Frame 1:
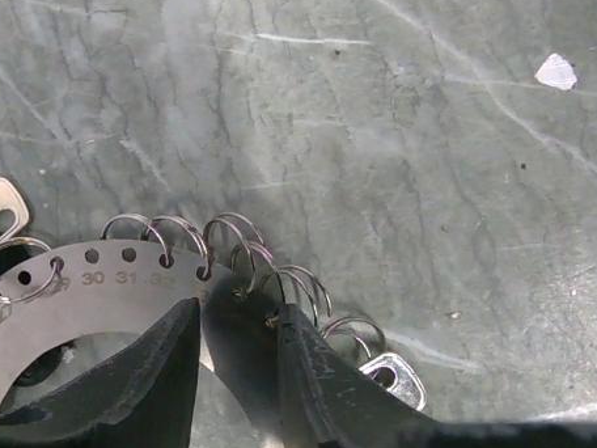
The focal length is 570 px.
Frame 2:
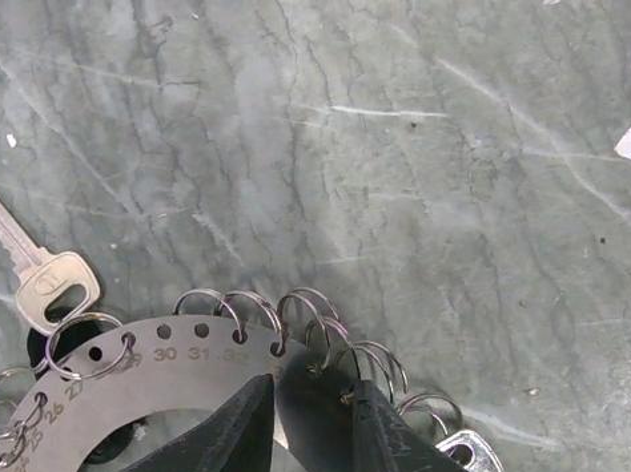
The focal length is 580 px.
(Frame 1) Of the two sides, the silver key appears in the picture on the right.
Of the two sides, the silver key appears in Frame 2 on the right.
